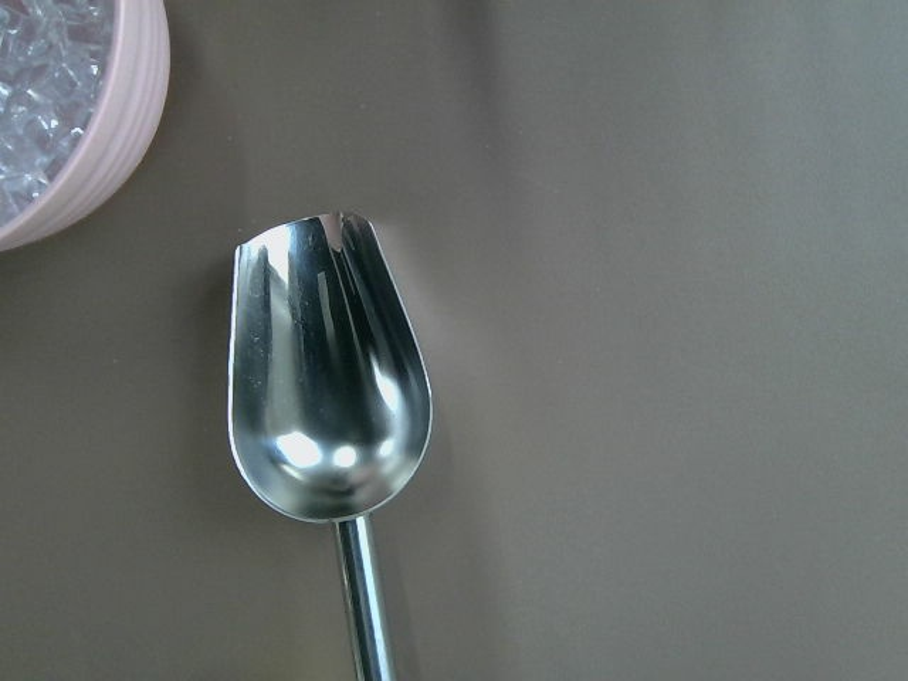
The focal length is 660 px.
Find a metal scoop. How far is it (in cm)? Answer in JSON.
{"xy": [329, 400], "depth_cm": 31.4}
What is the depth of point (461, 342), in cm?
33.1
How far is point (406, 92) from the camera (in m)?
0.325
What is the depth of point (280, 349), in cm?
31.6
